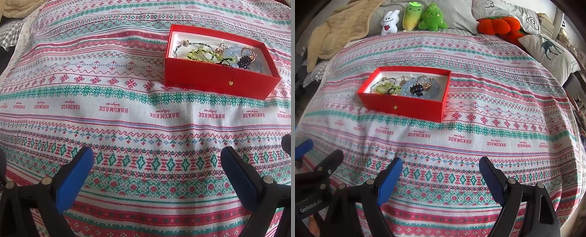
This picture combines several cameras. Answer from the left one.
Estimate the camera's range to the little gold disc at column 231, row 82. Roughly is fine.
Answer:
Around 18 cm.
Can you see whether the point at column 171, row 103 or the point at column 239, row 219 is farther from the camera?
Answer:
The point at column 171, row 103.
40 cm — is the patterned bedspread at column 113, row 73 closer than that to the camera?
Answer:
Yes.
